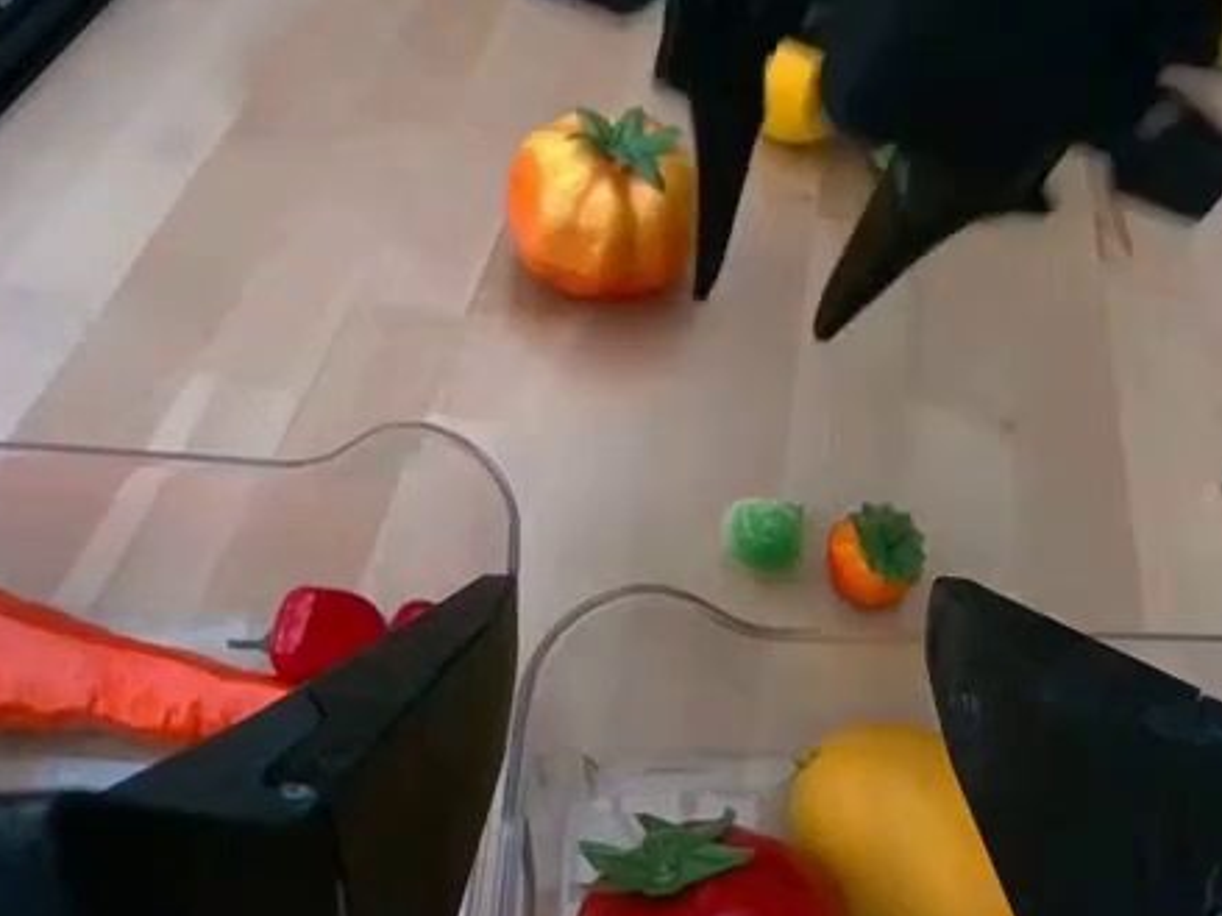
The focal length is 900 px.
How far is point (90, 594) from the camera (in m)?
0.294
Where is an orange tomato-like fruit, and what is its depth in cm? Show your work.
Location: (599, 201)
Edges: (602, 115), (602, 299)
Span in the image = 299 − 115 = 184 px
True span ≈ 7.1 cm
Distance from the camera = focal length × true span / span in the image = 900 × 7.1 / 184 = 34.7 cm
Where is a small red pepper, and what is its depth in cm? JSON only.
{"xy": [327, 627], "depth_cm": 26.9}
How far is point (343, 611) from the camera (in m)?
0.273
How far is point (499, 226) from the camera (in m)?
0.402
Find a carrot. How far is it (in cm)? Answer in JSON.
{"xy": [32, 661], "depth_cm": 25.1}
